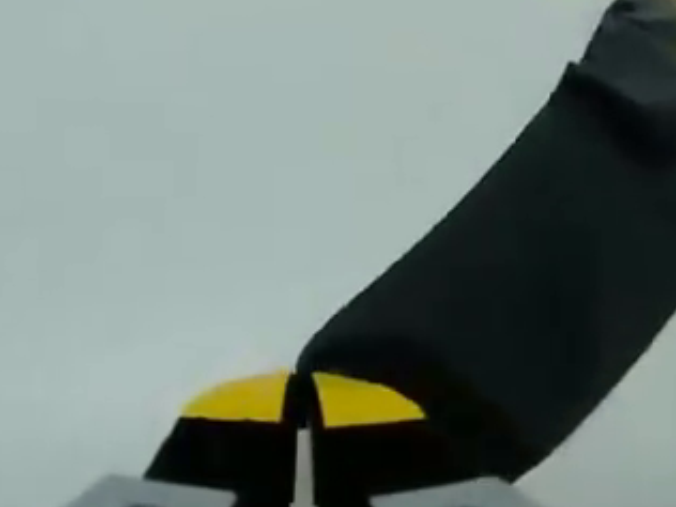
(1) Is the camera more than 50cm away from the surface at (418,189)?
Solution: No
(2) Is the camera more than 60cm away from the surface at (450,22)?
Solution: No
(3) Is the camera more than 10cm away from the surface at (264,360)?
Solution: Yes
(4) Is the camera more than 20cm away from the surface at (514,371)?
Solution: No
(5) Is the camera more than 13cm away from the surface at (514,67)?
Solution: Yes
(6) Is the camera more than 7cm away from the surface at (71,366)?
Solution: Yes
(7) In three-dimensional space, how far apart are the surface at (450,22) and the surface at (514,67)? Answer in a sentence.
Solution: I get 5.8cm.
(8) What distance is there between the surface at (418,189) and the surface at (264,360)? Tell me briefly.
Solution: Around 10.0cm.
